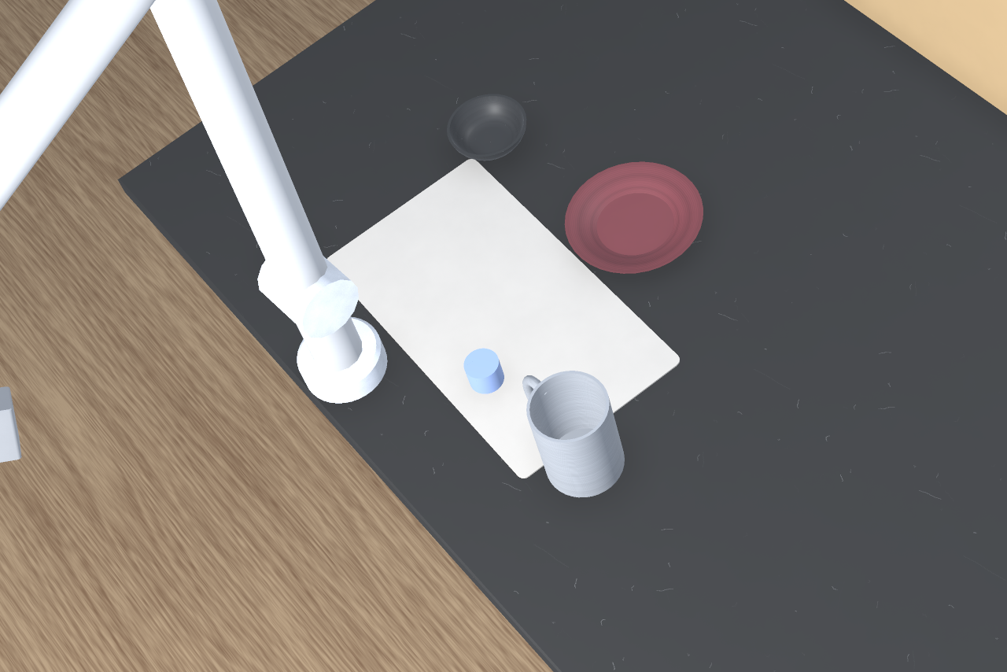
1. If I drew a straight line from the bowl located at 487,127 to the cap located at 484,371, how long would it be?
approx. 0.34 m
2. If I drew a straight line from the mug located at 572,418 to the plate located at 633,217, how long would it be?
approx. 0.26 m
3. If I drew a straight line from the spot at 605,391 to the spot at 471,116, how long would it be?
approx. 0.47 m
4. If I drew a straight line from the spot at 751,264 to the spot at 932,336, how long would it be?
approx. 0.20 m
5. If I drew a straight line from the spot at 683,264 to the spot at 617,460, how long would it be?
approx. 0.25 m
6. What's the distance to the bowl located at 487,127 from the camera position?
approx. 2.06 m
